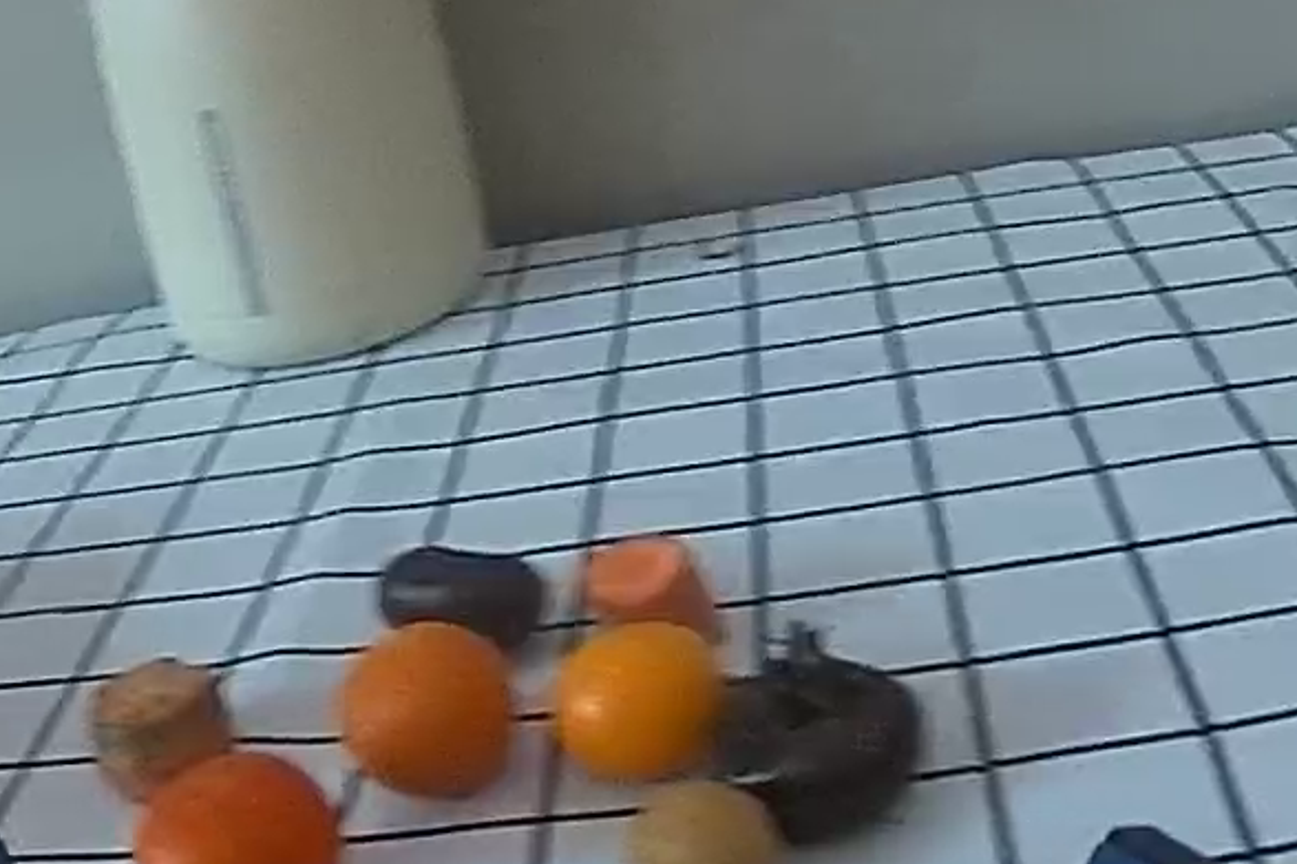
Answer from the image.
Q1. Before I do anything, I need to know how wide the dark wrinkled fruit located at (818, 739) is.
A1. 38 millimetres

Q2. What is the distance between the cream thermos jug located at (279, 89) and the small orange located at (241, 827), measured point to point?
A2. 335 millimetres

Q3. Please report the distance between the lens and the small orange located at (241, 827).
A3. 306 millimetres

